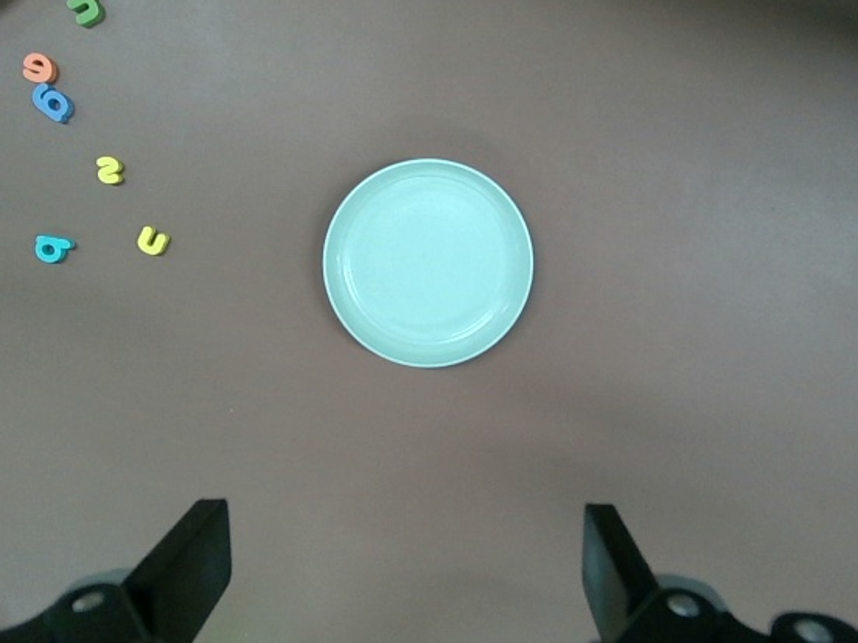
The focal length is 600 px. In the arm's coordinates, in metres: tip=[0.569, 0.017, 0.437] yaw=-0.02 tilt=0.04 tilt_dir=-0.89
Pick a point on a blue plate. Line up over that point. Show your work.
Blue plate: at (428, 255)
Where the gripper would land: (423, 292)
Offset right in the image ≈ 0.005 m
Offset up in the image ≈ 0.037 m
Image right, in the arm's axes = (cos(yaw), sin(yaw)) = (cos(-0.02), sin(-0.02)) = (1.000, -0.020)
Image up, in the arm's axes = (-sin(yaw), cos(yaw)) = (0.020, 1.000)
Move = offset right · image right + offset up · image up = 0.005 · (1.000, -0.020) + 0.037 · (0.020, 1.000) = (0.006, 0.037) m
Target = tip + move = (0.569, 0.017) + (0.006, 0.037) = (0.575, 0.054) m
Distance to move = √(0.006² + 0.037²) = 0.037 m
Lined up before moving (within 0.02 m)? 0.037 ≥ 0.02, so no
